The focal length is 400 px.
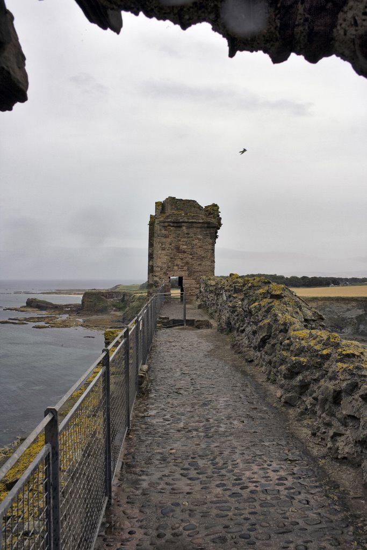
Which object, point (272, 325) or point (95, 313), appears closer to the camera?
point (272, 325)

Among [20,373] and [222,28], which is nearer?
[222,28]

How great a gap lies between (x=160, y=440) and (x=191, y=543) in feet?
7.36

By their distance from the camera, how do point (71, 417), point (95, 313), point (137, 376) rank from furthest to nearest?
1. point (95, 313)
2. point (137, 376)
3. point (71, 417)

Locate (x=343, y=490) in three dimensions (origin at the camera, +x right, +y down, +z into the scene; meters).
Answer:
(1.68, 2.27, 4.21)

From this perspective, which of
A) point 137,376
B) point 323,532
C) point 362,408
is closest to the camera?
point 323,532

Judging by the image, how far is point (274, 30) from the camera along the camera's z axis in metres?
4.88

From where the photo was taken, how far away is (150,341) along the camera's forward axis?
12516 millimetres

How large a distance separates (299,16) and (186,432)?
5665 mm

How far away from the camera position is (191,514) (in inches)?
152

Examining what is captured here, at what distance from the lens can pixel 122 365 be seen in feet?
18.4

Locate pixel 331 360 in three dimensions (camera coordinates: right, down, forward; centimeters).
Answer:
(214, 123, 581)

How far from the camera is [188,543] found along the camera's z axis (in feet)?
11.3

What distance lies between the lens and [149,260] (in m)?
28.1

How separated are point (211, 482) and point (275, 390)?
3.32 metres

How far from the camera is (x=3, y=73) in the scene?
2.99 m

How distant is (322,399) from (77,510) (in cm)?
388

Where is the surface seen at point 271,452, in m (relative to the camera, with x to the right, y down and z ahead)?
(1.14, 2.31, 5.21)

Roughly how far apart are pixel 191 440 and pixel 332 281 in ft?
120

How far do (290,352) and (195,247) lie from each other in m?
19.2

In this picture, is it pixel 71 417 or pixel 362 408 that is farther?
pixel 362 408

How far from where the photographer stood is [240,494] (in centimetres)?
420

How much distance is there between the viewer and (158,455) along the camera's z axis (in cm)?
518
